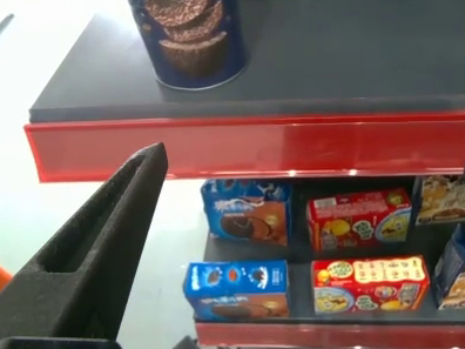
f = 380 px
What's the distance from my viewpoint to the red box at pixel <372, 283>?
Approximately 46.7 centimeters.
Please, the length of the red box at pixel <372, 283>?
Approximately 13.9 centimeters.
